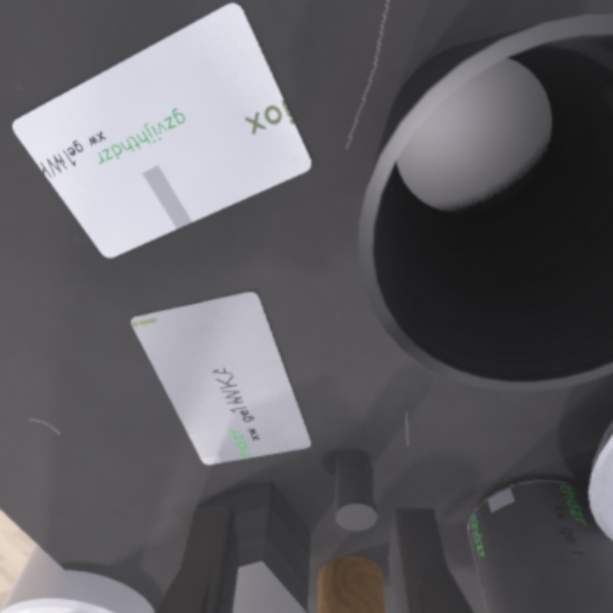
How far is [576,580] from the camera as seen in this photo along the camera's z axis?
213 millimetres

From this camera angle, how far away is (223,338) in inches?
8.89

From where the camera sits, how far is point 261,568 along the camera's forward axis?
23.4cm

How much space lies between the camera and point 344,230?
200 mm

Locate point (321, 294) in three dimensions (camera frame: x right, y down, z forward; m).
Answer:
(0.006, -0.005, 0.214)

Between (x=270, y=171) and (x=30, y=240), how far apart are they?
94 millimetres

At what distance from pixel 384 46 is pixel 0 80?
12.1 cm

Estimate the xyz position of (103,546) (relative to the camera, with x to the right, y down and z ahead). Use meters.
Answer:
(-0.112, 0.132, 0.301)

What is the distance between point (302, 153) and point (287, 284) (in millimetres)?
51

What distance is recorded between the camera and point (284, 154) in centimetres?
18.7

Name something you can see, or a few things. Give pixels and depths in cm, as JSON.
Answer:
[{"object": "cube", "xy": [267, 556], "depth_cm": 23.7}, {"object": "cup", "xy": [546, 201], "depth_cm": 17.2}, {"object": "card", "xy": [167, 134], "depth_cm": 18.5}]

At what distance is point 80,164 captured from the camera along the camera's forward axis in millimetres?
191

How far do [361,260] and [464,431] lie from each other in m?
0.16

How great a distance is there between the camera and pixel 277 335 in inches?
8.86

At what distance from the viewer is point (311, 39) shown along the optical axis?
0.17 metres
